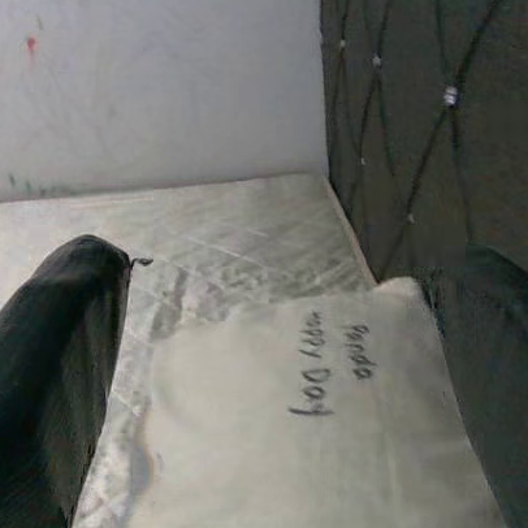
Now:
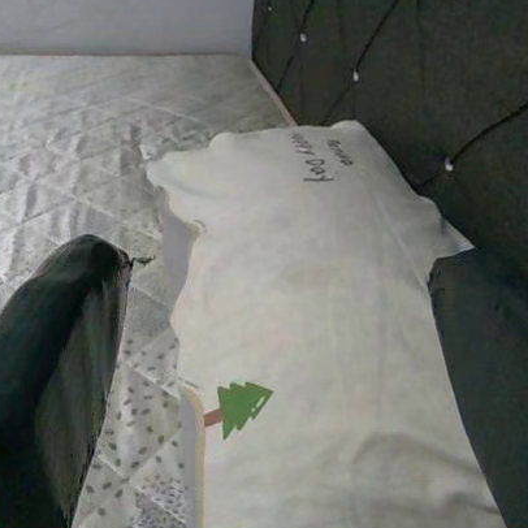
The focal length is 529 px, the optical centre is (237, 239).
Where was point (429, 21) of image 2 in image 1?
[470, 170]
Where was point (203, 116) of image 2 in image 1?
[259, 255]
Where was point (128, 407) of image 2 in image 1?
out of view
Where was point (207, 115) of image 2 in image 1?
[264, 253]
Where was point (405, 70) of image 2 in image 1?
[452, 227]
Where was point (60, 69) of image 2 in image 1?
[128, 207]
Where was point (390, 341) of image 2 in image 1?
out of view
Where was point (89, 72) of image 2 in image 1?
[155, 208]
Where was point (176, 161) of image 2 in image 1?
[177, 346]
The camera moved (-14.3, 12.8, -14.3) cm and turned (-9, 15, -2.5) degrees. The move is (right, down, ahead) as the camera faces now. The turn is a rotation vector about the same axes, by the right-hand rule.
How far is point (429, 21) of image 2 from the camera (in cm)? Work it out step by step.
In image 1: (470, 170)
Lens distortion: small
With the camera's turn undone = (470, 170) rotated by (9, -15, 2.5) degrees = (327, 98)
Disparity in x = 327 − 429 = -102 px
Pixels from centre = 327 − 237 = 90 px
Depth = (focal length × move right − pixels from centre × move ahead) ÷ disparity = (529 × (-14.3) − 90 × (-14.3)) ÷ (-102) = (-7564.7 − (-1287)) ÷ (-102) = -6277.7 ÷ (-102) = 61.5 cm
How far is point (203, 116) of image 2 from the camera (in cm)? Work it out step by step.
In image 1: (259, 255)
Lens distortion: small
With the camera's turn undone = (259, 255) rotated by (9, -15, 2.5) degrees = (119, 168)
Disparity in x = 119 − 203 = -84 px
Pixels from centre = 119 − 237 = -118 px
Depth = (focal length × move right − pixels from centre × move ahead) ÷ disparity = (529 × (-14.3) − (-118) × (-14.3)) ÷ (-84) = (-7564.7 − 1687.4) ÷ (-84) = -9252.1 ÷ (-84) = 110.1 cm
